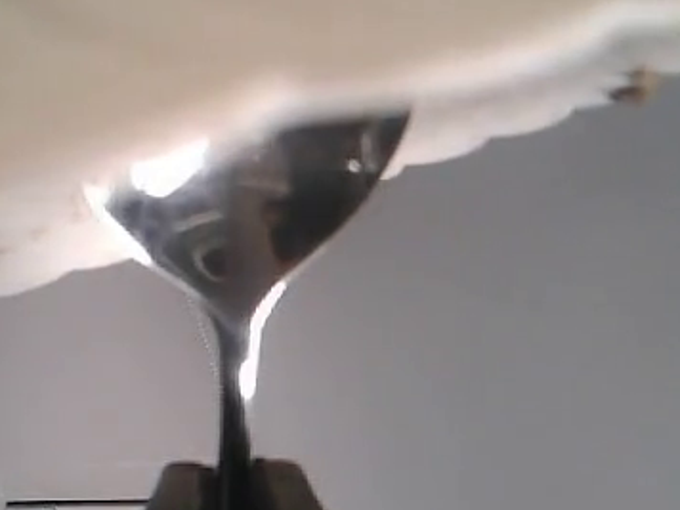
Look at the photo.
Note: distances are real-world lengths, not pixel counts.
From pixel (528, 407) to pixel (665, 209) it is 7.7 inches.
The distance between the lens and pixel (575, 159) is 27.3 inches.
By my estimate, pixel (556, 438) is 29.9 inches from the camera.
Pixel (556, 438) and pixel (300, 228) sit about 27.1 inches from each other.
